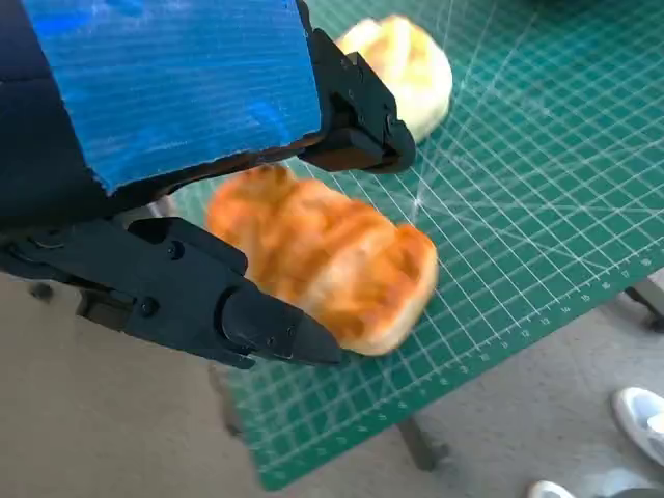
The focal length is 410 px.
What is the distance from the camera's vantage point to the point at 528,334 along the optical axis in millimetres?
164

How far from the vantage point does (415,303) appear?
0.157m

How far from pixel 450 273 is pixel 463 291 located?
10mm

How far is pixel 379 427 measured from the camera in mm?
163

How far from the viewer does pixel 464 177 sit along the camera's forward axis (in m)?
0.212

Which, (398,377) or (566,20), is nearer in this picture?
(398,377)

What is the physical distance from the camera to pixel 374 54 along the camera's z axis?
208mm

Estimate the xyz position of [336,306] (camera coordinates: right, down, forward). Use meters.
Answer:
(0.002, 0.020, 0.152)

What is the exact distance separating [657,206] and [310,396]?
0.566 ft

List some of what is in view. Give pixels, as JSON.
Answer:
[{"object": "long bread", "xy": [327, 258]}]

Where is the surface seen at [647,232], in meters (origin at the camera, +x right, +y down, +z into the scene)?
(0.135, -0.008, 0.172)

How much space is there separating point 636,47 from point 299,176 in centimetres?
20.2

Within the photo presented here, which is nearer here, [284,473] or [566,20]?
[284,473]

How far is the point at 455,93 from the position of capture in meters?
0.244

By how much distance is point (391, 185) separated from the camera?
0.730 feet

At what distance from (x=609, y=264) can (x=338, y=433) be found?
133 mm

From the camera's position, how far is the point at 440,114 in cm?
22.3
